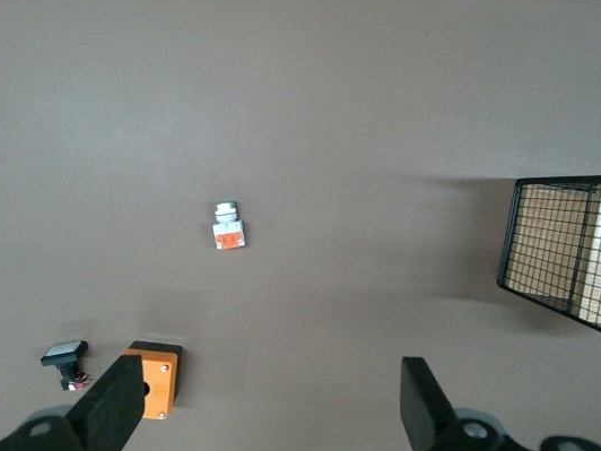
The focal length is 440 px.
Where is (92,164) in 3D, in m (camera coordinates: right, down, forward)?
(-0.287, -0.084, 0.597)

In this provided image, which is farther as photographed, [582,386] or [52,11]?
[582,386]

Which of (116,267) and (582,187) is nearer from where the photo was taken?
(582,187)

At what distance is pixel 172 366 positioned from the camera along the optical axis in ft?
1.89

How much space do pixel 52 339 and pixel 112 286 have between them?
11.5 cm

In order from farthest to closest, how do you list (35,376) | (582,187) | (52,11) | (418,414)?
(35,376)
(52,11)
(582,187)
(418,414)

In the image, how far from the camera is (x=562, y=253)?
50.6 cm

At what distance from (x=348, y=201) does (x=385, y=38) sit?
23.0cm

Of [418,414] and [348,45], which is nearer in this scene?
[418,414]

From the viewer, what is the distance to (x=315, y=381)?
636 mm

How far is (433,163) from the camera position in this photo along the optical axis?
24.19 inches

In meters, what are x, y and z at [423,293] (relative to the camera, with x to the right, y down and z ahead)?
(0.176, 0.097, 0.631)

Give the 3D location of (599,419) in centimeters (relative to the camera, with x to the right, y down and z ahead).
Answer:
(44.8, 29.1, 65.8)

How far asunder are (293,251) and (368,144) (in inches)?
7.23

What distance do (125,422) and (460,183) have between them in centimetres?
57.0

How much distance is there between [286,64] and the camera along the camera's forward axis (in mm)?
595

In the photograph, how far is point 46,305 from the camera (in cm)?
61.2

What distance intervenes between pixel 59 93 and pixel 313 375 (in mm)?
529

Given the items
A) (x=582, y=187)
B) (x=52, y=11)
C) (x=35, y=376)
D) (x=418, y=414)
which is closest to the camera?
(x=418, y=414)

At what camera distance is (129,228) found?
0.61 m

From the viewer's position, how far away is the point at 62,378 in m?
0.60

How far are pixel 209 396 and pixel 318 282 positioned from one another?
228 millimetres

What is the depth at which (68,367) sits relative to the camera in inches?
23.55
